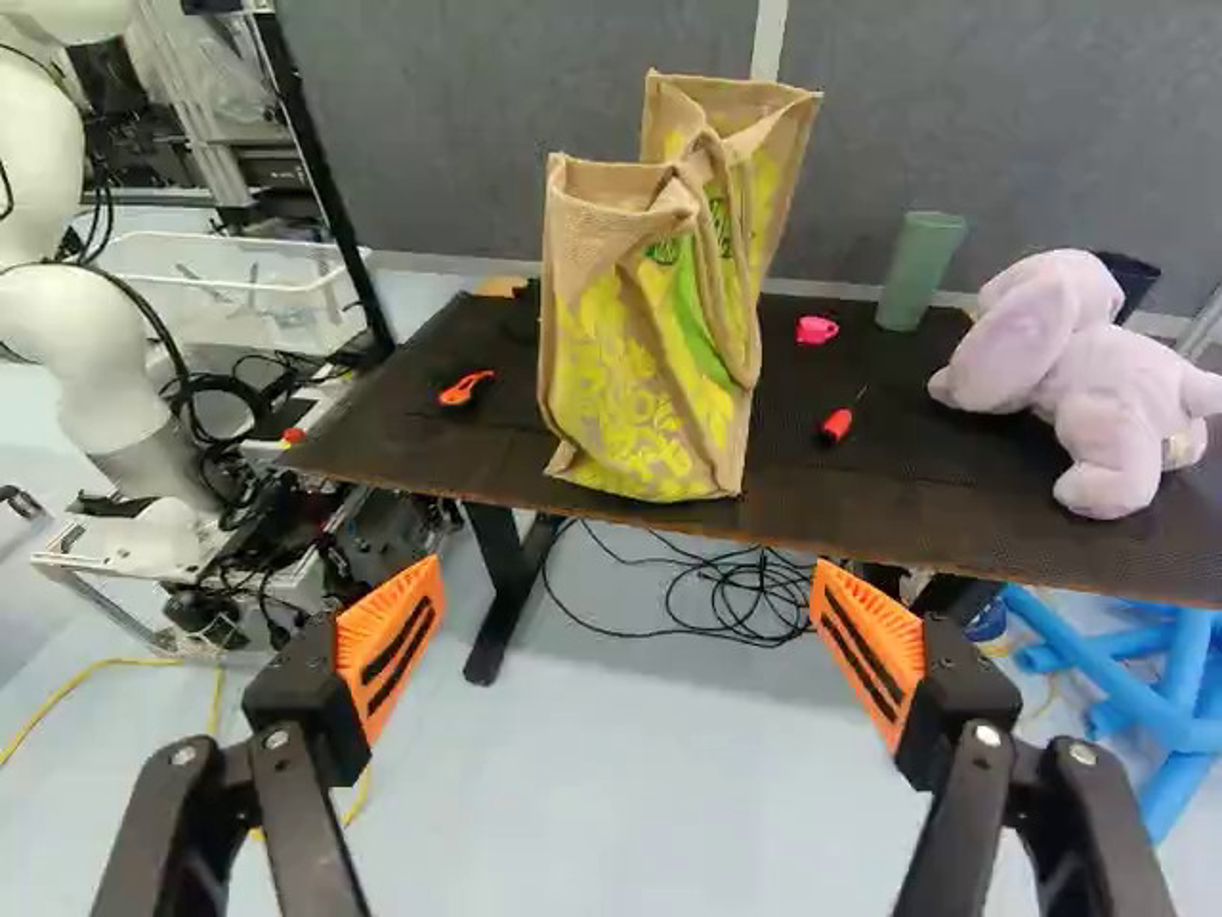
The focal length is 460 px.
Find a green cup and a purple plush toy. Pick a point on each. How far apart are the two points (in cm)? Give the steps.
Green cup: pixel (921, 266), depth ≈ 70.5 cm
Purple plush toy: pixel (1100, 394), depth ≈ 45.7 cm
Difference across the image ≈ 24.5 cm
Depth difference = 70.5 - 45.7 = 24.8 cm
Straight-line distance = √(difference across the image² + depth difference²) = √(24.5² + 24.8²) = 34.9 cm
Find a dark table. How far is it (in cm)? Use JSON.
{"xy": [449, 430], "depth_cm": 58.3}
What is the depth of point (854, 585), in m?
0.16
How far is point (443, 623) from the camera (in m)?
1.08
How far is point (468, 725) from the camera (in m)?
0.92
